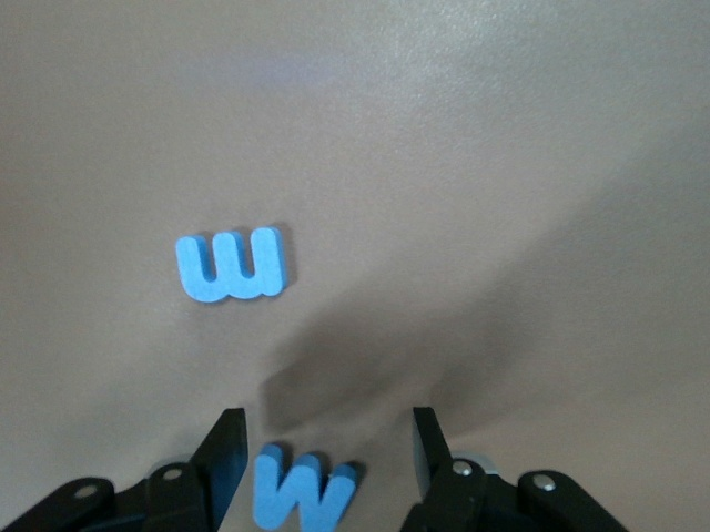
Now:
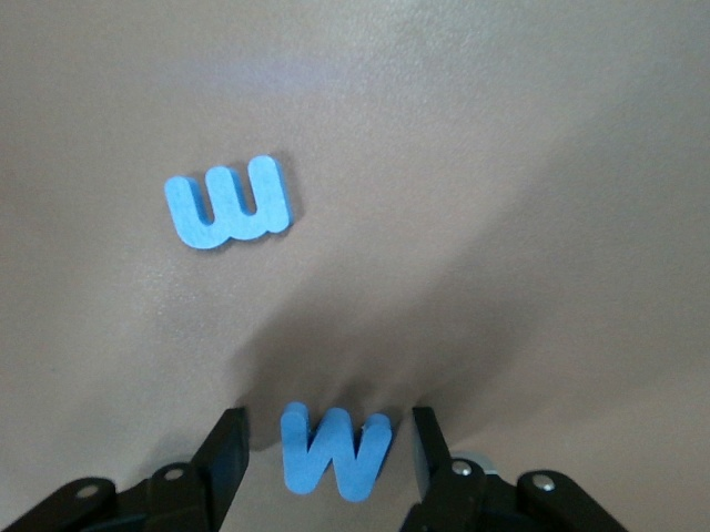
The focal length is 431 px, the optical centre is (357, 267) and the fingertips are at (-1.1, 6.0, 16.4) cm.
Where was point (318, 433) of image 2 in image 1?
[288, 477]
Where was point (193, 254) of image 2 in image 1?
[195, 303]
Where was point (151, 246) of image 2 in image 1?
[158, 291]
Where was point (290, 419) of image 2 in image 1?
[263, 461]
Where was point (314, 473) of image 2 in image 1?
[280, 513]
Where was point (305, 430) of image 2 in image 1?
[276, 473]
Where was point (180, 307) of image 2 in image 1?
[178, 347]
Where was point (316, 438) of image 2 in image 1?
[286, 481]
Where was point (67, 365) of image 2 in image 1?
[70, 382]
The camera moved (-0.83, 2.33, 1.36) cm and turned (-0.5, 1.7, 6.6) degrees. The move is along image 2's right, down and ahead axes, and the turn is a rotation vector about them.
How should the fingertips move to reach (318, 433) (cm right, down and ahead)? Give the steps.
Same point in image 1: (288, 477)
Lens distortion: small
Corrected for the turn = (288, 477) rotated by (0.5, -1.7, -6.6) degrees = (300, 481)
Parallax in y = 481 - 433 = 48 px
Pixels from centre = 481 - 267 = 214 px
Depth = (focal length * move down - pixels from centre * move ahead) / parallax = (431 * 2.33 - 214 * 1.36) / 48 = (1004.23 - 291.04) / 48 = 713.19 / 48 = 14.9 cm
Right of the camera = (x - centre x) * depth / focal length = (318 - 357) * 14.9 / 431 = -1.3 cm
Down from the camera = (y - centre y) * depth / focal length = (433 - 267) * 14.9 / 431 = 5.7 cm
From the fingertips = (right, down, depth) - fingertips = (-1.3, 5.7, 14.9) - (-1.1, 6.0, 16.4) = (-0.2, -0.3, -1.5) cm
Between the fingers? yes
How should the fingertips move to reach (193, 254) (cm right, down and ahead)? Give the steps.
Same point in image 1: (195, 303)
Lens distortion: small
Corrected for the turn = (195, 303) rotated by (0.5, -1.7, -6.6) degrees = (185, 319)
Parallax in y = 319 - 254 = 65 px
Pixels from centre = 319 - 267 = 52 px
Depth = (focal length * move down - pixels from centre * move ahead) / parallax = (431 * 2.33 - 52 * 1.36) / 65 = (1004.23 - 70.72) / 65 = 933.51 / 65 = 14.4 cm
Right of the camera = (x - centre x) * depth / focal length = (193 - 357) * 14.4 / 431 = -5.5 cm
Down from the camera = (y - centre y) * depth / focal length = (254 - 267) * 14.4 / 431 = -0.4 cm
From the fingertips = (right, down, depth) - fingertips = (-5.5, -0.4, 14.4) - (-1.1, 6.0, 16.4) = (-4.4, -6.4, -2.0) cm
Between the fingers? no
